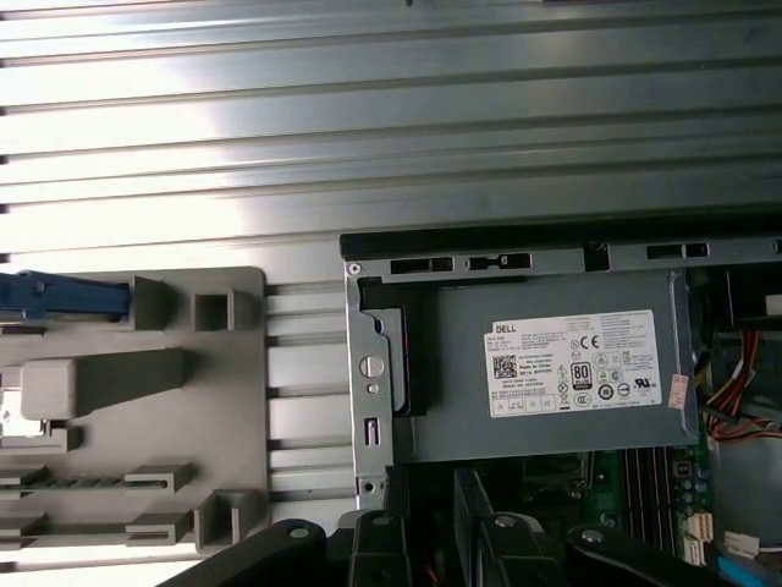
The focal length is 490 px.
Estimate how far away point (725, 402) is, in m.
0.317
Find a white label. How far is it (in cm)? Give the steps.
Location: (590, 361)
Opposite edges: (487, 370), (657, 357)
Span in the image = sqrt((657 - 487)**2 + (370 - 357)**2) = 170 px
Real span ~ 7.7 cm
Distance = focal length * real span / span in the image = 490 * 7.7 / 170 = 22.2 cm
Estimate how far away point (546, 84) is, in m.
0.381
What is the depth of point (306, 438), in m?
0.370
